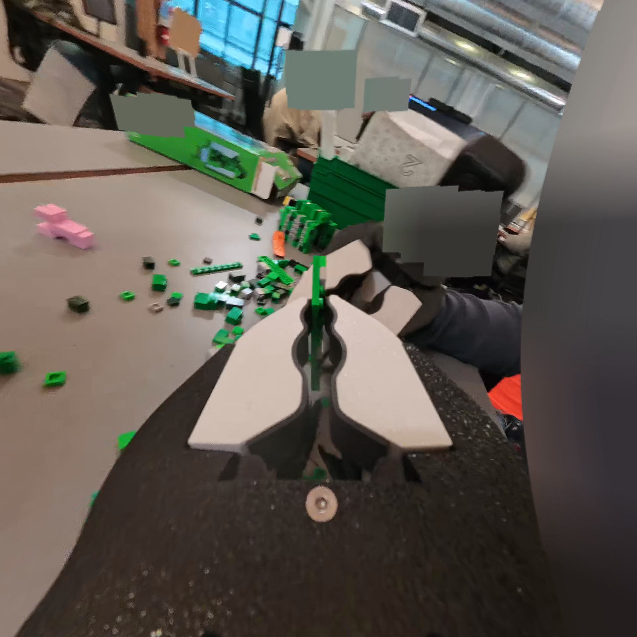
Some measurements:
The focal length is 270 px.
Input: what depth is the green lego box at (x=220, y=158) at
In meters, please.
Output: 0.532
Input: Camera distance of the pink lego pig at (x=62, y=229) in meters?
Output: 0.236
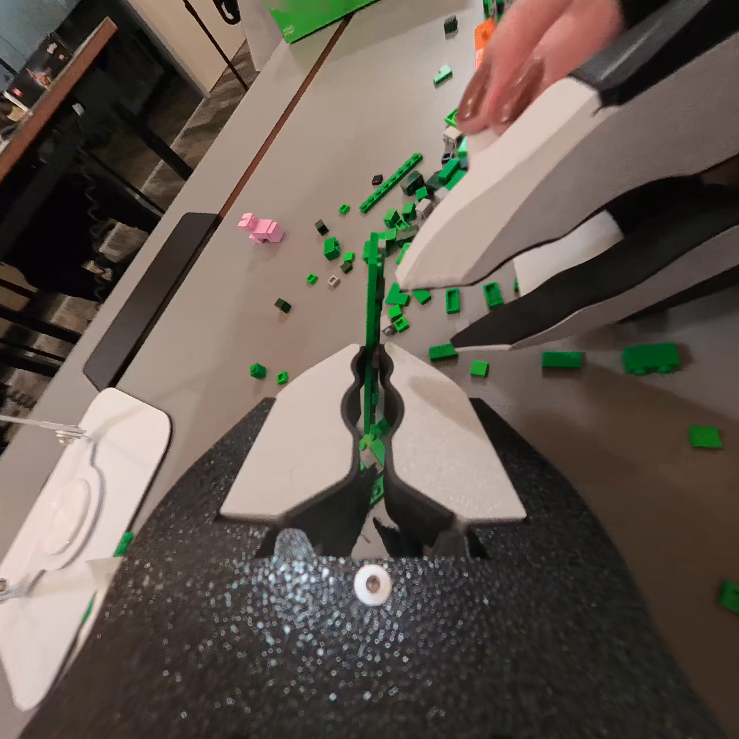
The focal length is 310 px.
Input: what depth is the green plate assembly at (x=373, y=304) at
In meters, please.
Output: 0.119
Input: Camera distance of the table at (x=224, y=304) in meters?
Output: 0.308
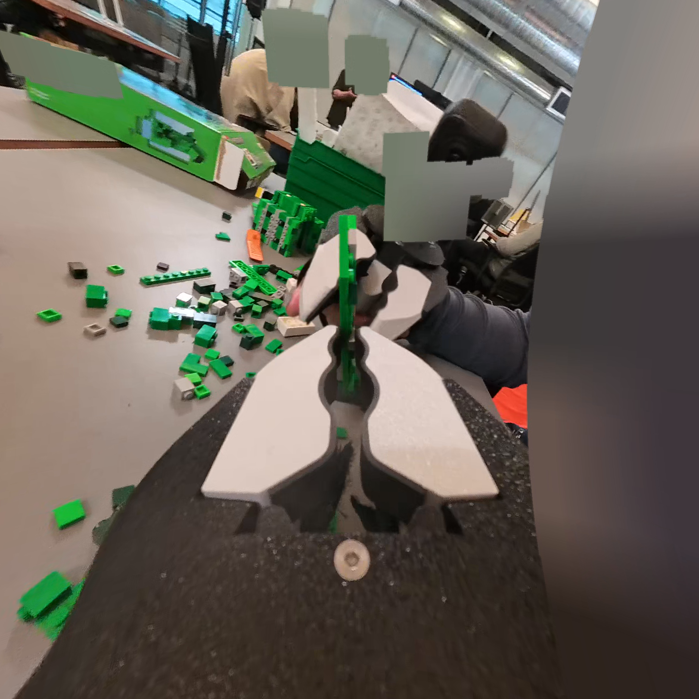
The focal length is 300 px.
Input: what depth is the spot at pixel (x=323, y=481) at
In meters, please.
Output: 0.071
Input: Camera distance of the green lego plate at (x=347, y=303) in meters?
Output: 0.117
